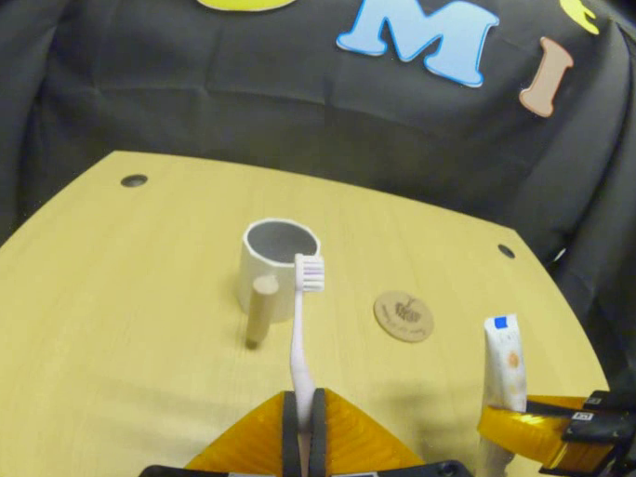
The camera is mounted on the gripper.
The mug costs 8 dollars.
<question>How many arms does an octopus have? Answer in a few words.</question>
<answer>Eight arms</answer>
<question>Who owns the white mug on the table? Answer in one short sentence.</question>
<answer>I can't tell from the photo who owns the mug.</answer>
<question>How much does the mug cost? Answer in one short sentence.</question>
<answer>The mug costs 8 dollars.</answer>
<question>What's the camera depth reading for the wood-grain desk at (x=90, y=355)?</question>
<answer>approximately 217 mm</answer>
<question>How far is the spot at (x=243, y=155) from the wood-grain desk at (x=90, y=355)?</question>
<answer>approximately 628 mm</answer>
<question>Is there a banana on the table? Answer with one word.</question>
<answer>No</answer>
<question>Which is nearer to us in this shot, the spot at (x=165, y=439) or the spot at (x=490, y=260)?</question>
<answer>the spot at (x=165, y=439)</answer>
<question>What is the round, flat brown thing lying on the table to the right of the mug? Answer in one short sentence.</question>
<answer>It looks like a round coaster with a dark design printed on it.</answer>
